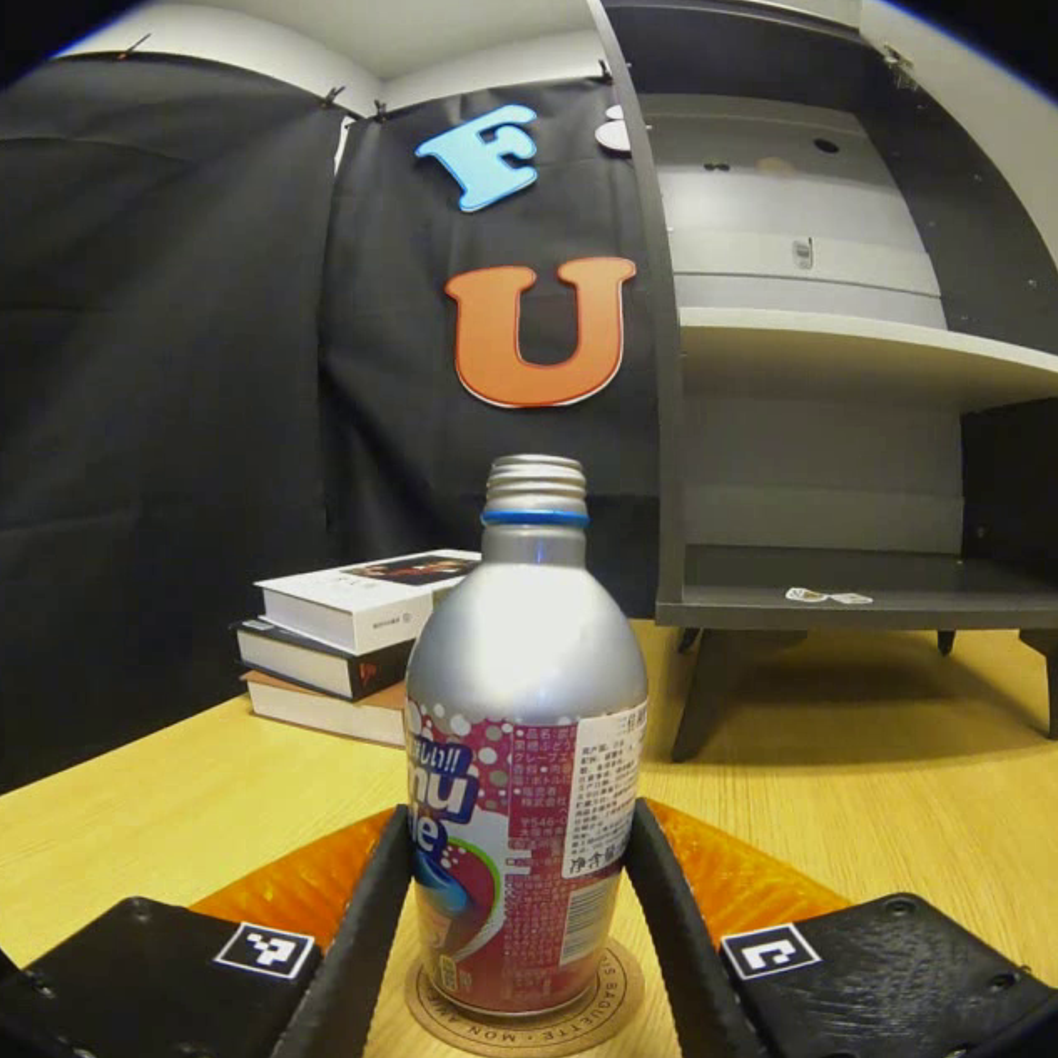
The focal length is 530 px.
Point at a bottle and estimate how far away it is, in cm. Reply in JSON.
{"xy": [527, 756], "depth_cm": 10.0}
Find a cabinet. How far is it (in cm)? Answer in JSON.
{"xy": [858, 355], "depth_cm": 29.7}
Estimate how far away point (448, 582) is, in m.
0.48
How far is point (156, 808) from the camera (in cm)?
26.9
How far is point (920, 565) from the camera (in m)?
0.42
